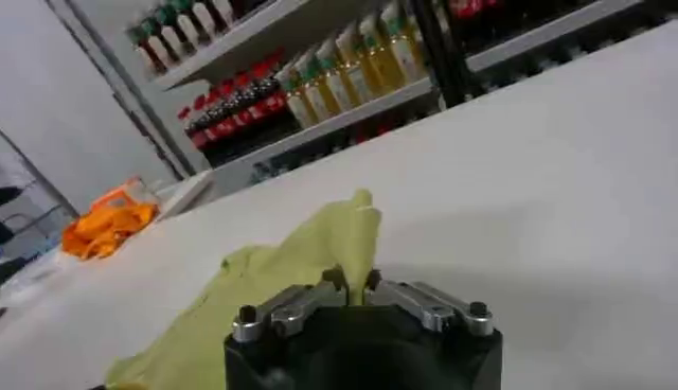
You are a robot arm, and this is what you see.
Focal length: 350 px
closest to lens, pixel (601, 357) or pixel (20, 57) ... Pixel (601, 357)
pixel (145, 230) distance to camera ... 78.2 centimeters
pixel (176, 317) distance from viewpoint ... 39.0 centimeters
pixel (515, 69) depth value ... 106.3 centimeters
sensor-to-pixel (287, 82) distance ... 109.5 centimeters
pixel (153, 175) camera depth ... 226.4 centimeters
